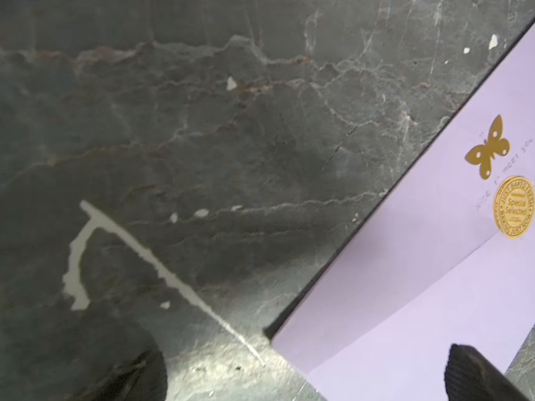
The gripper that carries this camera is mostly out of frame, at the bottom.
Input: You're looking through the wrist camera. How would you move to aim straight at the small gold butterfly? Round it.
Output: 8 cm to the right, 3 cm up
Input: how far forward must the claw go to be level with the round gold seal @ (514, 196)
Round it.
Output: about 8 cm
Input: What's the fingertip-to-target distance if the target is the lilac envelope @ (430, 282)? Round it.
Output: about 7 cm
Input: Tell me how to nudge the arm so it's aiming right at the round gold seal @ (514, 196). Round it.
Output: 10 cm to the right, 1 cm up
Input: How far in front of the tool tip does the small gold butterfly sit along the tool axis, ignoring sideways offset? Round it.
Output: about 8 cm
